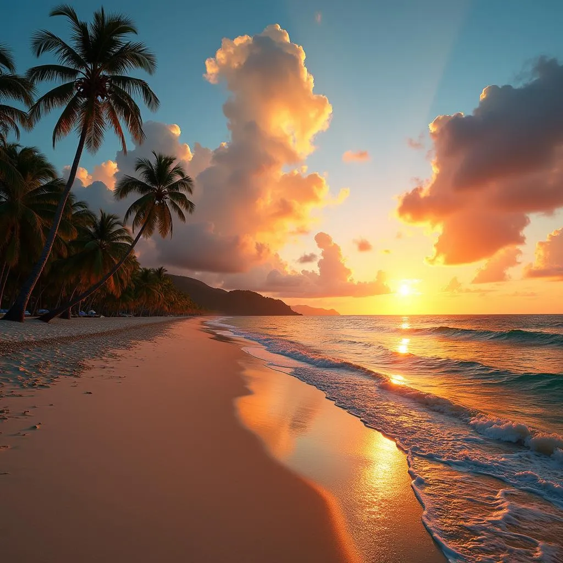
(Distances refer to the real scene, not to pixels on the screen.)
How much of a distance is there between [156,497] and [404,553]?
94.8 inches

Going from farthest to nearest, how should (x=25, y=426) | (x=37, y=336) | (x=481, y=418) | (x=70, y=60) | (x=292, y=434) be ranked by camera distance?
1. (x=70, y=60)
2. (x=37, y=336)
3. (x=481, y=418)
4. (x=292, y=434)
5. (x=25, y=426)

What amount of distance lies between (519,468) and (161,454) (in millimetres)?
5623

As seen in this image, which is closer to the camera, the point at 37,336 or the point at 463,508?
the point at 463,508

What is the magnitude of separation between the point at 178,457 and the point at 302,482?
1637mm

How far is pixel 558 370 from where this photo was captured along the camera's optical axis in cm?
1455

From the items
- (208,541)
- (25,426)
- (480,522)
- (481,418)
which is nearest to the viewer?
(208,541)

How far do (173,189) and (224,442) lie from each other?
23.4 meters

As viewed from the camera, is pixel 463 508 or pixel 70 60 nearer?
pixel 463 508

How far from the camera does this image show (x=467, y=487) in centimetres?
435

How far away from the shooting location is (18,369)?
7113 mm

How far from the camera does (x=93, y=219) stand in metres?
33.2

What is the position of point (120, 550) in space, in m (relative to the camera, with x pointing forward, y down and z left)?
(2.30, 2.00, 1.19)

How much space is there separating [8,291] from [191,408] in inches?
1895

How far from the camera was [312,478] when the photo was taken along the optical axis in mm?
4145

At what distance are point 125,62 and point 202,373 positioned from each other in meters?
17.2

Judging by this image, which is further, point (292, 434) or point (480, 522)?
point (292, 434)

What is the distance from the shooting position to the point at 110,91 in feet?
55.6

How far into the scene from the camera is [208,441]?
15.5 ft

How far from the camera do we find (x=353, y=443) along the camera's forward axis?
5543 millimetres

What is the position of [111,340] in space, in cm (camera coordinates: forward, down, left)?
(1614, 305, 886)

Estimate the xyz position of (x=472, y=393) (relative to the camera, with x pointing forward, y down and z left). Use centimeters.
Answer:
(1055, 381, -648)

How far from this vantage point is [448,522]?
3449 millimetres
